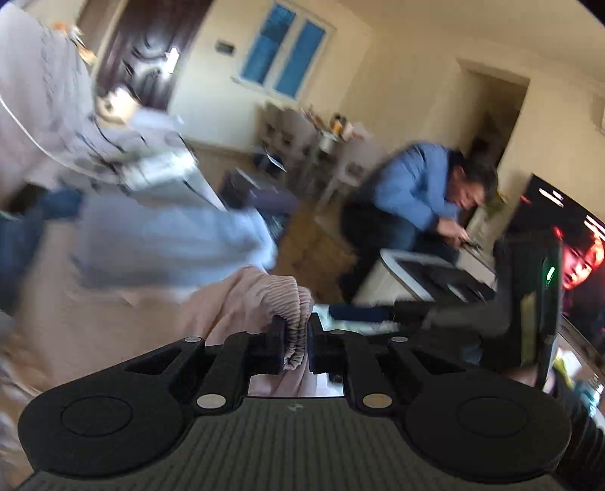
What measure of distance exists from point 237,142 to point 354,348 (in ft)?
12.198

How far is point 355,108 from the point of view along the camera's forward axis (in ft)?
11.524

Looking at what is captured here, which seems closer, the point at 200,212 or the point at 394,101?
the point at 200,212

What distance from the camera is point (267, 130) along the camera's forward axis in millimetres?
3143

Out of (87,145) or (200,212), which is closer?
(200,212)

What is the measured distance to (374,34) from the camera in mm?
3154

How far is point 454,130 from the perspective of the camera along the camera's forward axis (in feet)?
9.440

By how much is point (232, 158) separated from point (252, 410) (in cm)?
349.0

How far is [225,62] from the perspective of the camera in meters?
2.780

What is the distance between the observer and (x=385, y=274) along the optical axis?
827 millimetres

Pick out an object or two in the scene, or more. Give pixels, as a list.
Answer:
- pink garment (246,298)
- lit screen (582,257)

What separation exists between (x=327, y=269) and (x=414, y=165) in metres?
0.661

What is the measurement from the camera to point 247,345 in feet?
0.294

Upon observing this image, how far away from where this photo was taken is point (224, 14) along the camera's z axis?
2405mm

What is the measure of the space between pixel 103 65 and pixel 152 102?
0.857m

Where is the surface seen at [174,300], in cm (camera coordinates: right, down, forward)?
(-18.1, 7.1, 39.7)

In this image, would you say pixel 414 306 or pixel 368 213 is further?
pixel 368 213

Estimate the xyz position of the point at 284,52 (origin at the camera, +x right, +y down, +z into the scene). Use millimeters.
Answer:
(-126, -2628, 3038)
